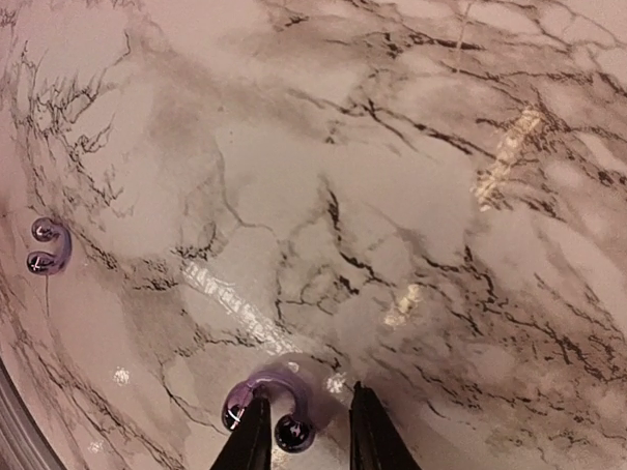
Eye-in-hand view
Tell me how far into the scene pixel [295, 117] sits, measured from the camera.

around 10.3 cm

Pixel [281, 1] further away than pixel [564, 173]?

yes

Find the depth of pixel [454, 136].

around 8.7 cm

Pixel [564, 173] to pixel [281, 1], how far?

around 10.3 cm

